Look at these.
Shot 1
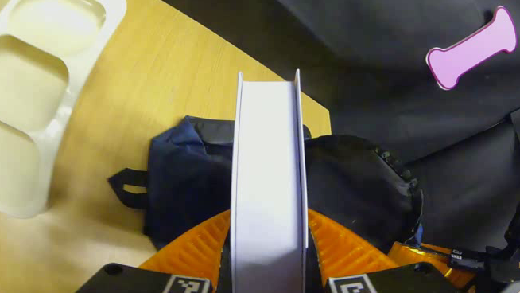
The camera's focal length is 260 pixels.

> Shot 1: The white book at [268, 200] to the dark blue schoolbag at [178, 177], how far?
approx. 10.4 inches
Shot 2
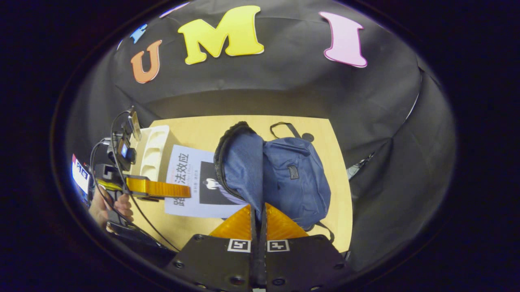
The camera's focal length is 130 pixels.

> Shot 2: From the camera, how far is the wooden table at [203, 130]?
approx. 23.7 inches
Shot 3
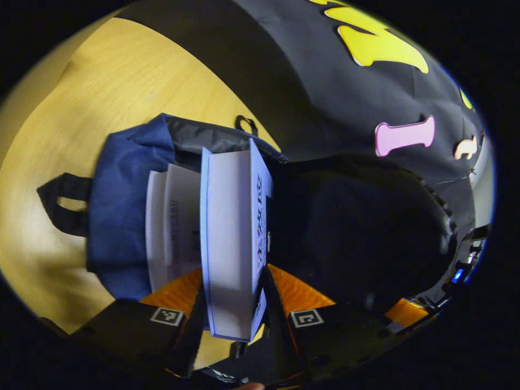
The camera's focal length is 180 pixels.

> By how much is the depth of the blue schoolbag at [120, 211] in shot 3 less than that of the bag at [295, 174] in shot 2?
10.9 inches
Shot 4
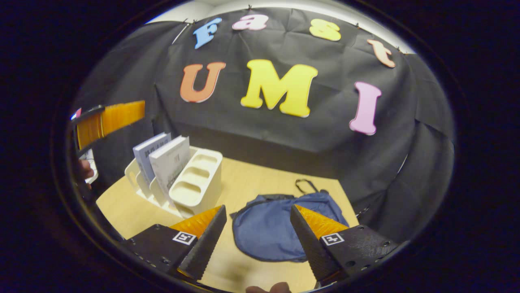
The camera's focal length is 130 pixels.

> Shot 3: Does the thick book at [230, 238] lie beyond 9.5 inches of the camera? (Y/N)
N
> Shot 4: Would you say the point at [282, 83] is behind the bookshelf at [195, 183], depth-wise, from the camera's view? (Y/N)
Y
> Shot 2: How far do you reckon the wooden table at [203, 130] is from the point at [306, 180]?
approx. 20.9 inches
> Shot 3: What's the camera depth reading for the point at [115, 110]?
approx. 5.1 inches
